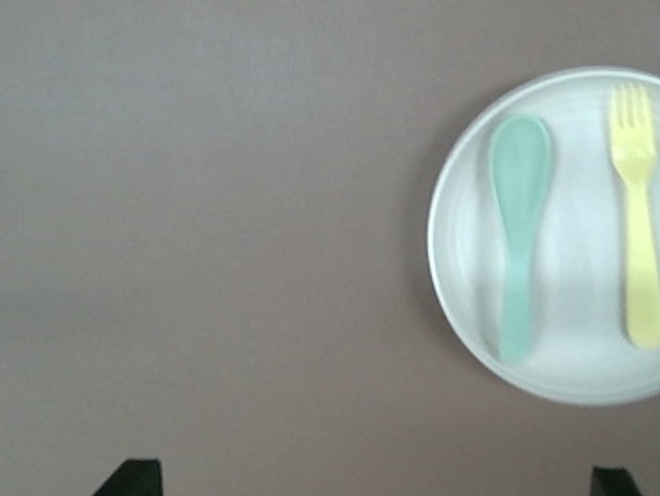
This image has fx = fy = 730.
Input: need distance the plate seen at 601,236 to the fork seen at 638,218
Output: ~2.5 cm
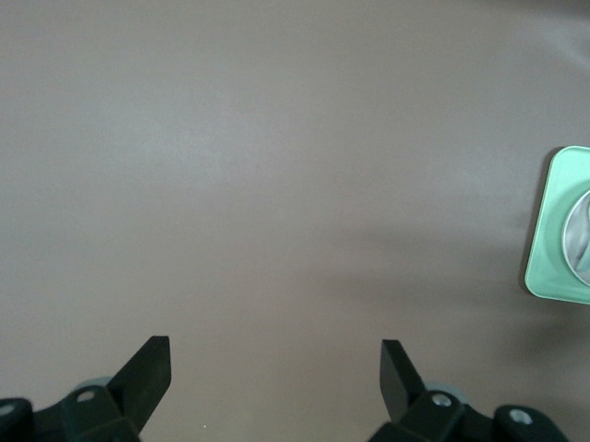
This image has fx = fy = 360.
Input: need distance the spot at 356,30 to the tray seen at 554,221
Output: ~47.0 cm
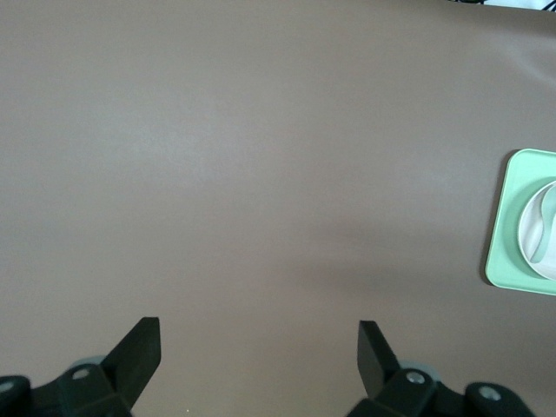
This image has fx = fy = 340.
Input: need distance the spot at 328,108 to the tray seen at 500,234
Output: ~40.4 cm
